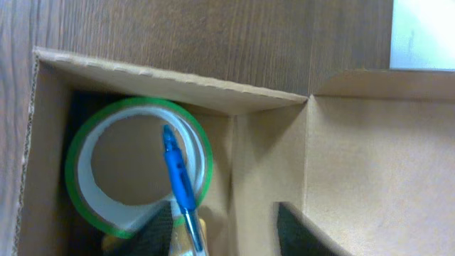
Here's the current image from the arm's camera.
Question: If a scanner read this picture from top to bottom, which of the green tape roll seen at (141, 102) or the blue pen seen at (180, 183) would get scanned last?
Answer: The blue pen

Question: Does the green tape roll seen at (141, 102) lie within pixel columns 0 to width / 2?
Answer: Yes

Question: If a spotlight crossed the photo starting at the left edge, would it light the green tape roll seen at (141, 102) before or after lighting the centre?
Answer: Before

Question: Zoomed in at the bottom of this image and scrolling up, which of the blue pen seen at (180, 183) or the green tape roll seen at (141, 102) comes into view first?
Answer: The blue pen

